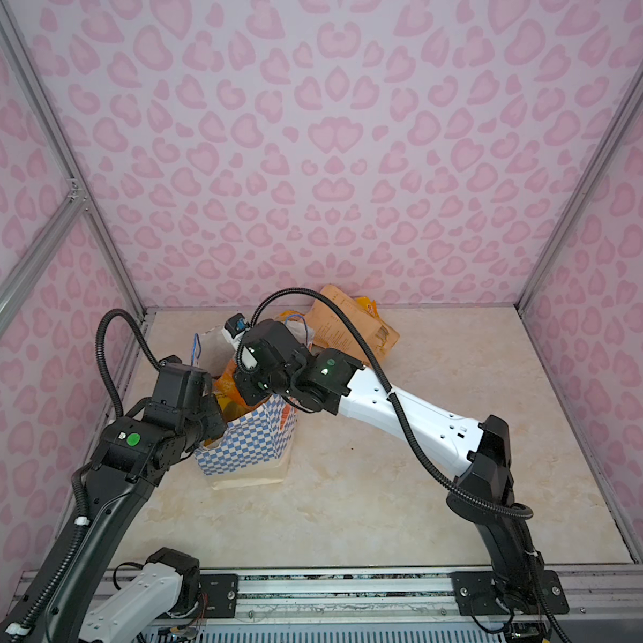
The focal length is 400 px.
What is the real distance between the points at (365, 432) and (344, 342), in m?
0.243
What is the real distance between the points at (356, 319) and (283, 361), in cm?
54.0
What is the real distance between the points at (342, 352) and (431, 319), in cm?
72.3
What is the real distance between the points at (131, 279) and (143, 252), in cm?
10.8
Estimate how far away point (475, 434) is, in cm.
49.9
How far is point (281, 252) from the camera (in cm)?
111.0
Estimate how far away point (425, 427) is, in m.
0.504
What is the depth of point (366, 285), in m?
1.208
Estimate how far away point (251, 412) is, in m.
0.703
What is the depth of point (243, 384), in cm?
66.5
